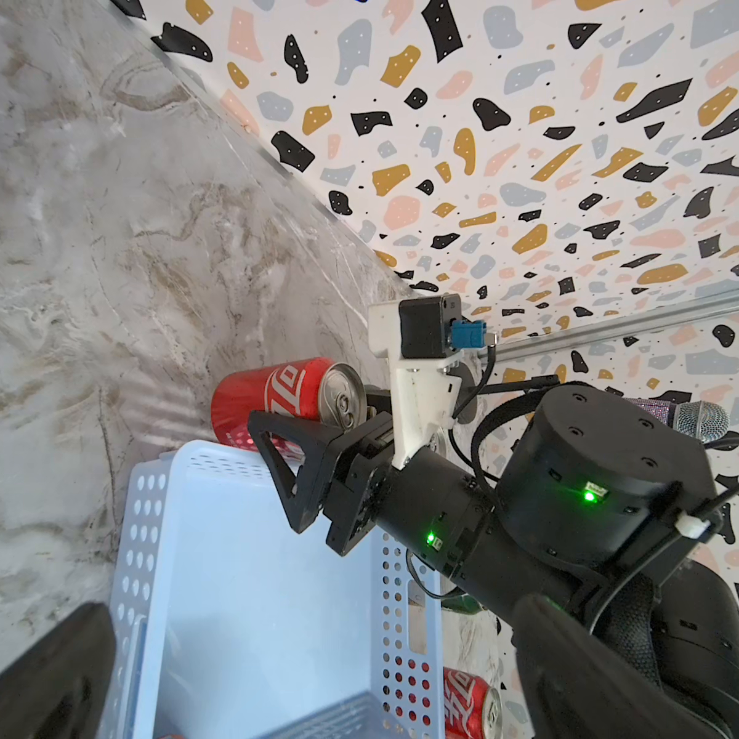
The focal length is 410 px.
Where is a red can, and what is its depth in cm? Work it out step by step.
Pixel: (469, 696)
Opposite edges: (443, 702), (500, 702)
Apparent span = 500 - 443 = 57 px
True span ≈ 6.1 cm
Depth = focal length × true span / apparent span = 410 × 6.1 / 57 = 43.9 cm
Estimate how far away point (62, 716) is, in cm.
7.8
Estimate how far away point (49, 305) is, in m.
0.274
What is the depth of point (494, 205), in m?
0.546
